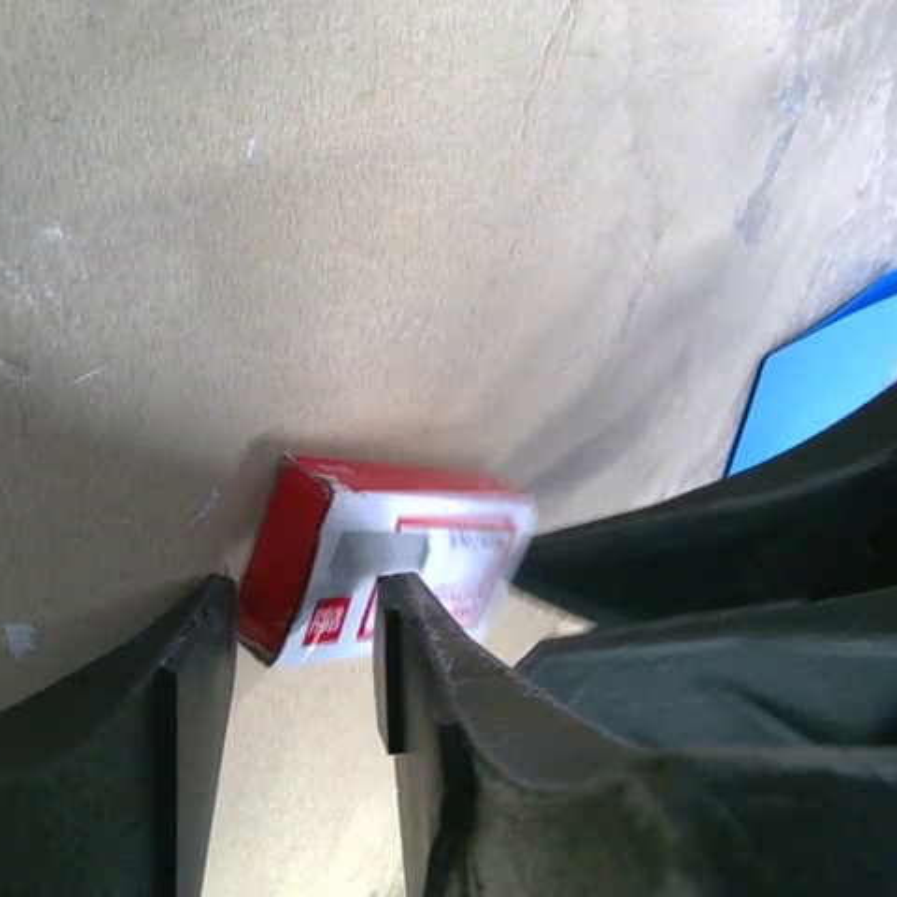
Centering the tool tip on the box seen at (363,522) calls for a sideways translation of 0.009m right.
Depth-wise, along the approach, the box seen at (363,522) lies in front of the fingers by 0.010m.
